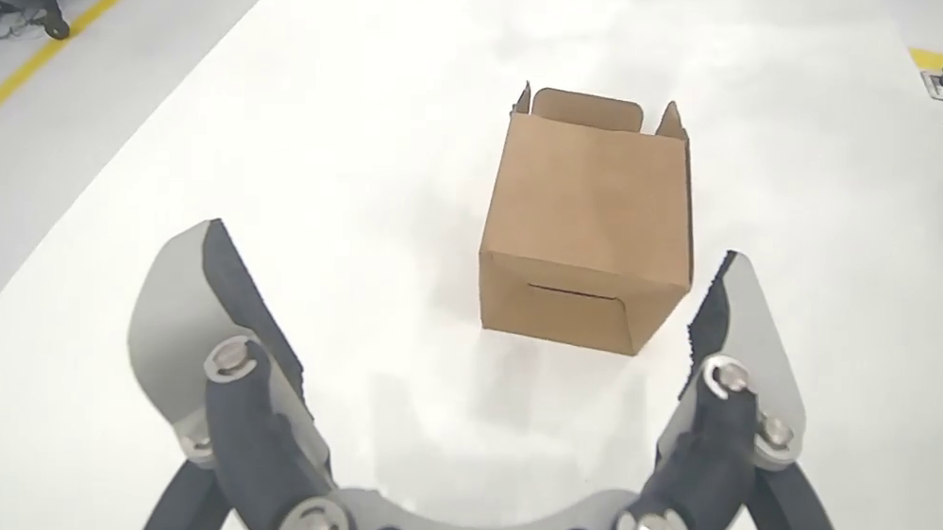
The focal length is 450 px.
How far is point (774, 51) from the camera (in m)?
0.384
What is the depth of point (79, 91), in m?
1.330
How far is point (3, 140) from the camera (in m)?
1.231
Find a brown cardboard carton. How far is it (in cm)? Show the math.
Position in the image: (585, 255)
Edges: (489, 209), (691, 233)
Apparent size = √((691 - 489)² + (233 - 209)²) = 203 px
Physical size ≈ 8.2 cm
Distance = focal length · physical size / apparent size = 450 · 8.2 / 203 = 18.2 cm
